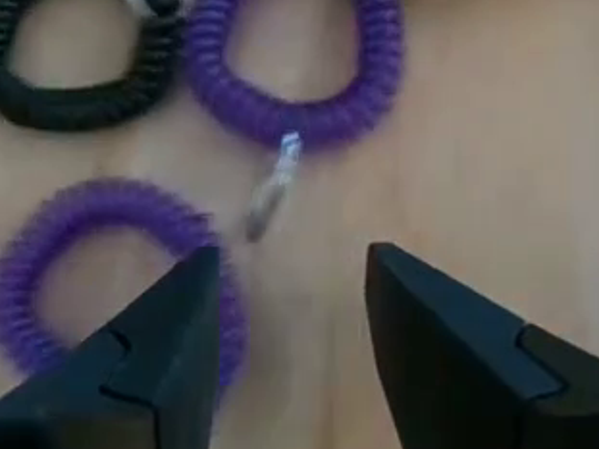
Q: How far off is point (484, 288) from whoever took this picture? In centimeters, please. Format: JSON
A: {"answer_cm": 12.4}
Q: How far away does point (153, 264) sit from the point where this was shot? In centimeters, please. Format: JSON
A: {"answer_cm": 12.8}
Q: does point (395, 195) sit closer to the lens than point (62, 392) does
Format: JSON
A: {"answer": false}
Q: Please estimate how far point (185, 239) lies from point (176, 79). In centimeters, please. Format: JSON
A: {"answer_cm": 3.7}
